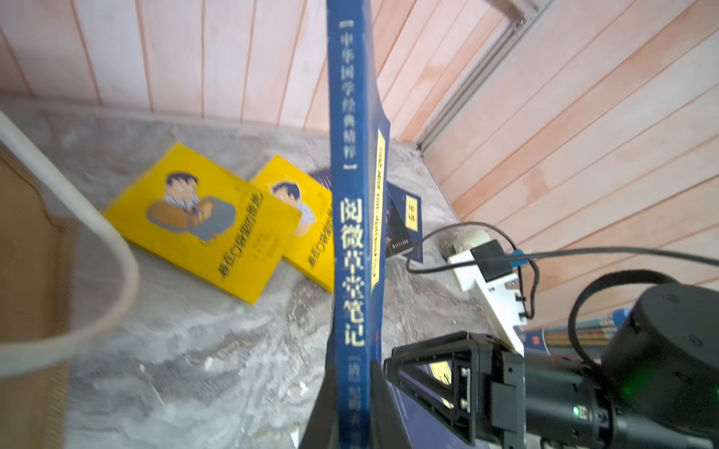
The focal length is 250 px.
Determine the physical width of the yellow cartoon book @ [191, 212]. -> 5.6 in
Farther one, the navy book @ [348, 50] or the yellow cartoon book @ [191, 212]? -> the yellow cartoon book
